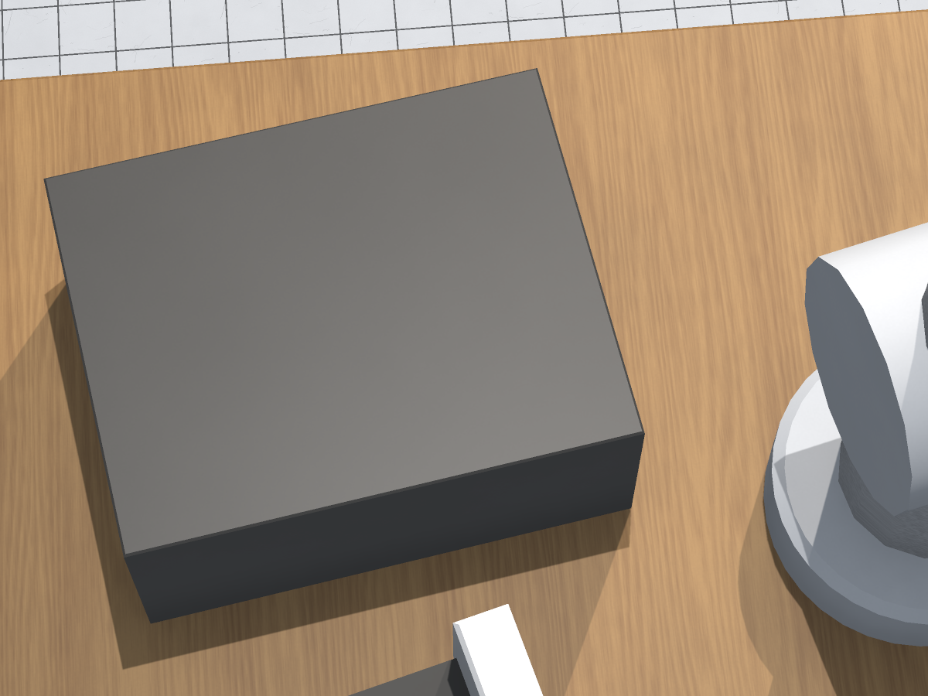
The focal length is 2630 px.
Does the width of the box exceed 12 cm? (Y/N)
Y
Give me the depth of the box. In cm, please.
88.0 cm from the camera.
